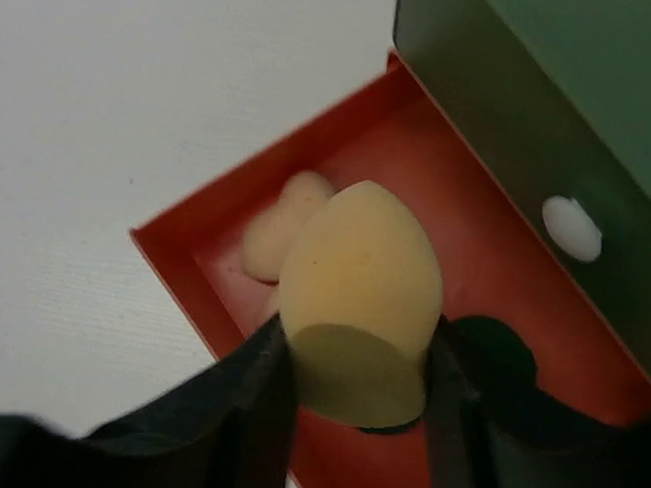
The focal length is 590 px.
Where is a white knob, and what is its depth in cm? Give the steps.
Location: (572, 227)
Opposite edges: (548, 198), (594, 258)
Size in the image = sqrt((594 - 548)**2 + (258 - 198)**2) = 76 px
Actual size ~ 2.2 cm
Depth = focal length * actual size / size in the image = 590 * 2.2 / 76 = 17.1 cm
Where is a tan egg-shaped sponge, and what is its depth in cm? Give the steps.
Location: (356, 294)
Opposite edges: (279, 288), (437, 318)
Size in the image = sqrt((437 - 279)**2 + (318 - 288)**2) = 161 px
Actual size ~ 3.5 cm
Depth = focal length * actual size / size in the image = 590 * 3.5 / 161 = 12.8 cm
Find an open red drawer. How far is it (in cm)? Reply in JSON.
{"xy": [191, 257], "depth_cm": 27.7}
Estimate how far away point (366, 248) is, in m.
0.122
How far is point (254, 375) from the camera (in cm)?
9.9
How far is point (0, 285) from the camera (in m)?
0.344
